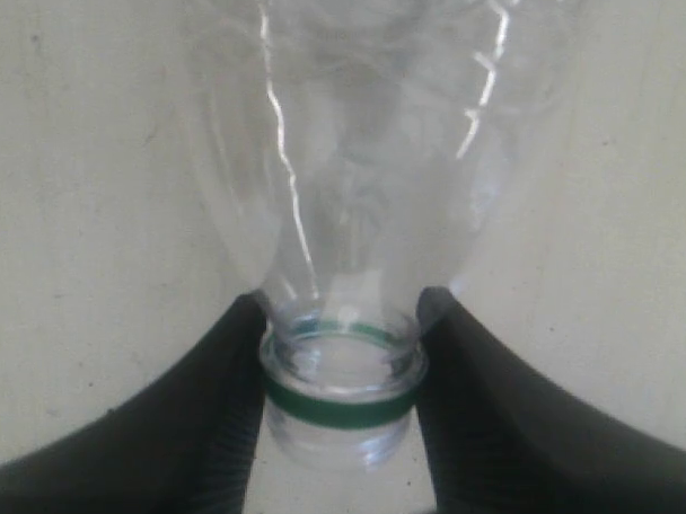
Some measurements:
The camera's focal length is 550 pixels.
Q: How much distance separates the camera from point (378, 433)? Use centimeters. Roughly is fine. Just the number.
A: 11
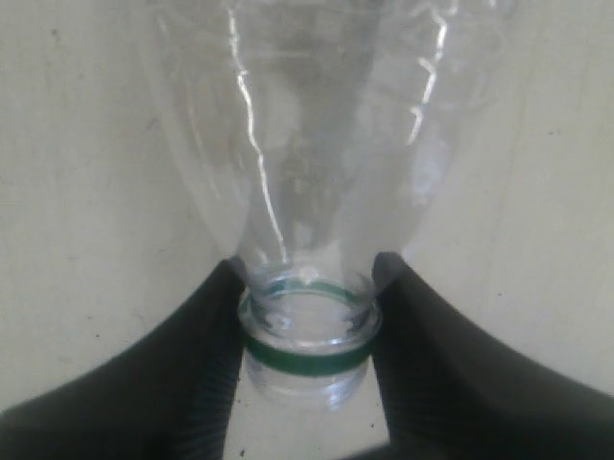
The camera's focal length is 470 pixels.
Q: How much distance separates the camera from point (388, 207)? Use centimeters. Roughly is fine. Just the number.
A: 13
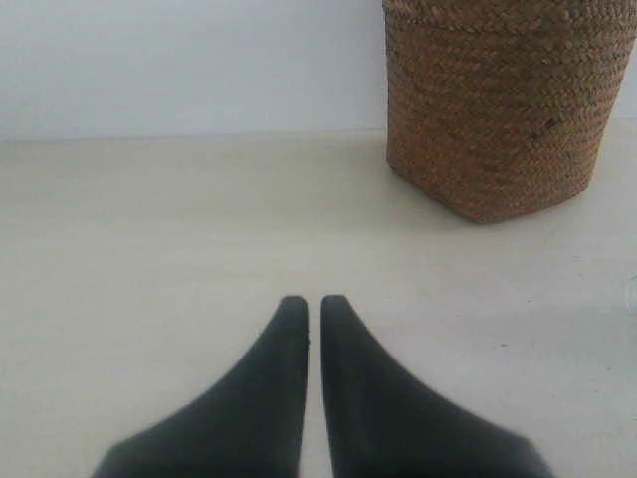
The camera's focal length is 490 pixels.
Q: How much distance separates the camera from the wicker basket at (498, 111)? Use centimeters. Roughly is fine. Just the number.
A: 43
